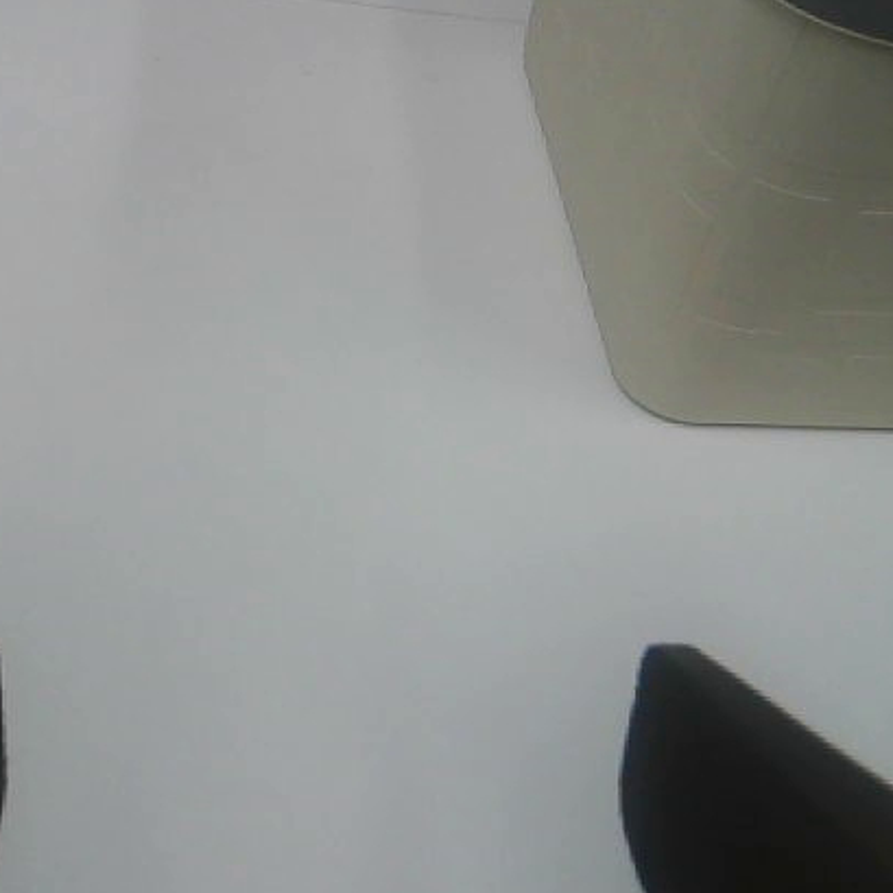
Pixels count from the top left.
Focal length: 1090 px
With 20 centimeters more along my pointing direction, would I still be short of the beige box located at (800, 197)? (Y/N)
Y
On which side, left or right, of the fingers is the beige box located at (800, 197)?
right
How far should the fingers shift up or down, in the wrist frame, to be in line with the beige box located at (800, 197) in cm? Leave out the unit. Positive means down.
-1.9
